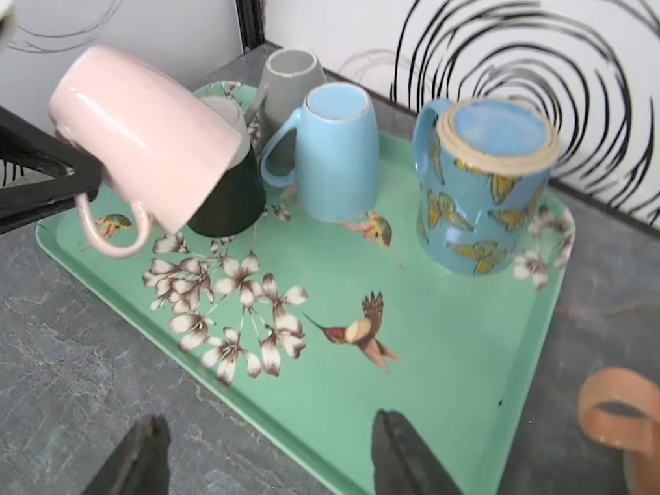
[request] How far must the fingertips go to be at the pink mug @ (x=143, y=136)? I need it in meters. Return JSON.
[reply] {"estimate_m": 0.194}
[request] How far must the fingertips go to be at the green flowered tray @ (x=437, y=337)? I need it in meters. Return JSON.
[reply] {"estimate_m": 0.282}
